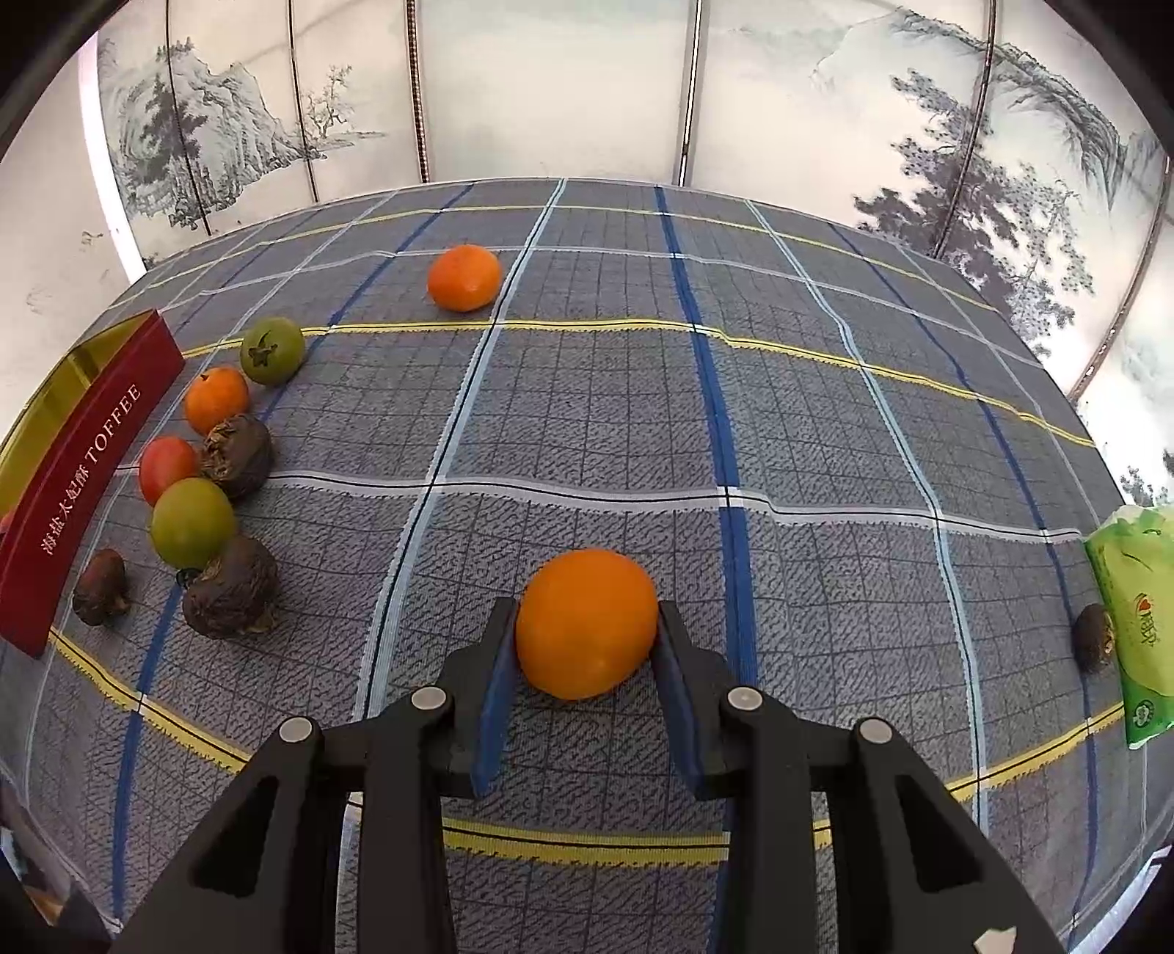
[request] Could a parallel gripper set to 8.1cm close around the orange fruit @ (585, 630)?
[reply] Yes.
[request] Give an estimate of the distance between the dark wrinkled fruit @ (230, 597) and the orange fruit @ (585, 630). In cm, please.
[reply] Best guess: 10.3cm.
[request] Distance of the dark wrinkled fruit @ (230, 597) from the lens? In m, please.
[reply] About 0.100m from the camera.
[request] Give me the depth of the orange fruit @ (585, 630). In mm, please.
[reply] Depth: 99mm.
